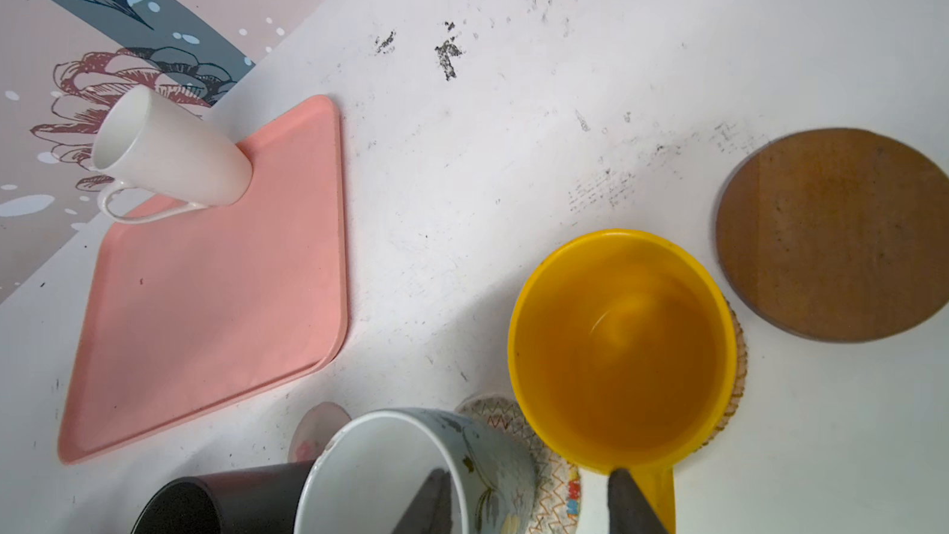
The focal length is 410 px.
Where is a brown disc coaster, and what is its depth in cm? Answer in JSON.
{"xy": [846, 234], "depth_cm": 20.7}
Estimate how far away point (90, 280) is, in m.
0.522
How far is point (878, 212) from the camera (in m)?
0.204
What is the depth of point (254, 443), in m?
0.335
